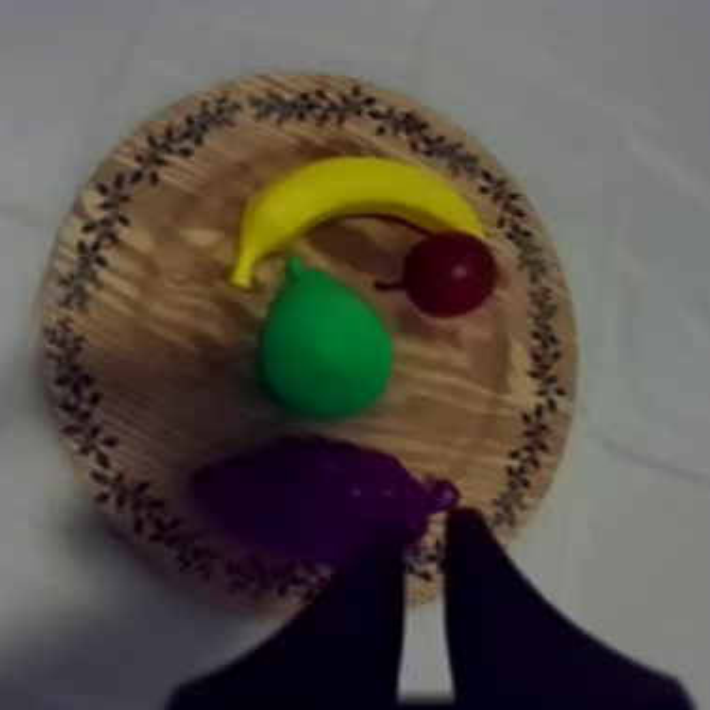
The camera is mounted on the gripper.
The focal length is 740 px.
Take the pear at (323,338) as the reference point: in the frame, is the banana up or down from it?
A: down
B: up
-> B
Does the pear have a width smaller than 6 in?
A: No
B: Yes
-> B
